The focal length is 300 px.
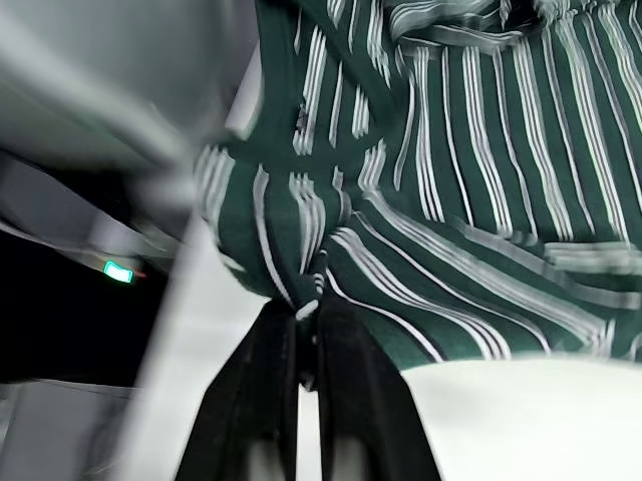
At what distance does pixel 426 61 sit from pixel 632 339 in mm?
230

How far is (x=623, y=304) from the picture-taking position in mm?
168

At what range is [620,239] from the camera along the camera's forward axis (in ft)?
0.577

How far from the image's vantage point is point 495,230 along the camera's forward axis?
0.193m

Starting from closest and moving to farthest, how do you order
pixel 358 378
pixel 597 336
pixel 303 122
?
1. pixel 358 378
2. pixel 597 336
3. pixel 303 122

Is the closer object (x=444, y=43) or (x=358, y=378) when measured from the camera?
(x=358, y=378)

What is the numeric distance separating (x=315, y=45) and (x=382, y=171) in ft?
0.395

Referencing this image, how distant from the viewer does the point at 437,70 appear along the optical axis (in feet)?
0.778

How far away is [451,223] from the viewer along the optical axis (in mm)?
190

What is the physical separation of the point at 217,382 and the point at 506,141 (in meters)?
0.241

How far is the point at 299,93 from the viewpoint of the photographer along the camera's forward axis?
0.230 metres

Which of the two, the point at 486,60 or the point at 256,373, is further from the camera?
the point at 486,60

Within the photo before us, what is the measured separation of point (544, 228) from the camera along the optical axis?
0.626ft

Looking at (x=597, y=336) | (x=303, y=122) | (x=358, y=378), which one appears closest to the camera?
(x=358, y=378)

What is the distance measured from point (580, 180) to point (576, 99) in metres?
0.066

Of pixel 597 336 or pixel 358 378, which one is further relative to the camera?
pixel 597 336

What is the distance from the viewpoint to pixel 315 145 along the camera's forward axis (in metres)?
0.220

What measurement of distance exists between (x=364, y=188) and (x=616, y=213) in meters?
0.151

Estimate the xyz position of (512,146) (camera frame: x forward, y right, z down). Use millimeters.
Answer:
(213, 135, -80)

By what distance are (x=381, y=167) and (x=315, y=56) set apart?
108 millimetres

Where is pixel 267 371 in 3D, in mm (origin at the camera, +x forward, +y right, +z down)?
(64, -11, 23)

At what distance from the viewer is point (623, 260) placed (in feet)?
0.566

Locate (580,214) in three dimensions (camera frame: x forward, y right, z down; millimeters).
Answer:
(188, 161, -29)
